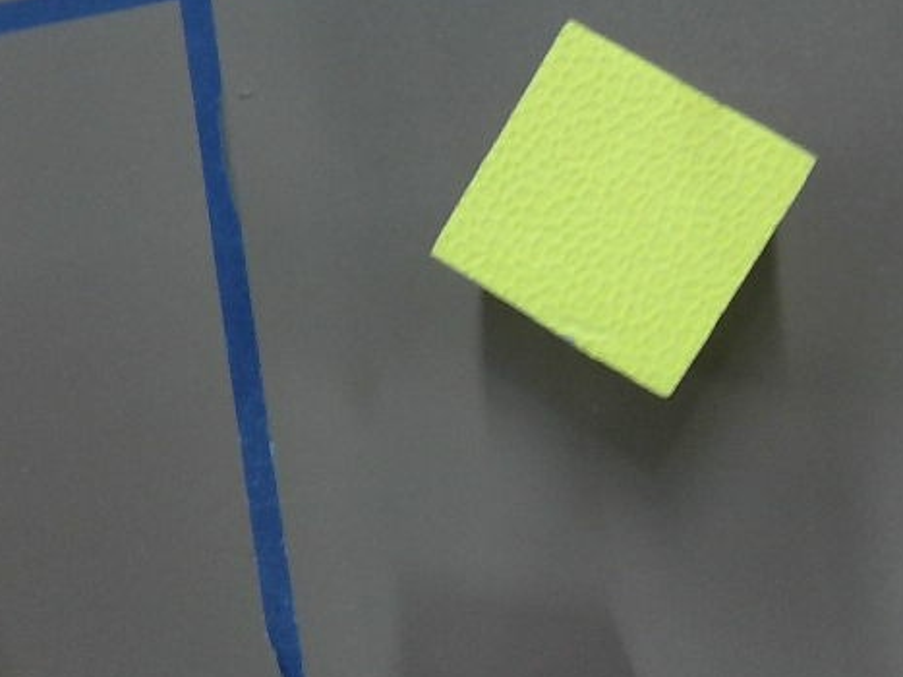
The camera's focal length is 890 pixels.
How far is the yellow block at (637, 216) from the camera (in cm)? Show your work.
Real size ≈ 5.8 cm
Edge pixels: (501, 135), (741, 279)
Size in pixels = √((741 - 501)² + (279 - 135)²) = 280 px
Distance from the camera = focal length × real size / size in pixels = 890 × 5.8 / 280 = 18.4 cm
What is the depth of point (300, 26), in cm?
24.8
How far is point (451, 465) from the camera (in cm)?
24.6
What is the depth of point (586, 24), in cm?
23.7
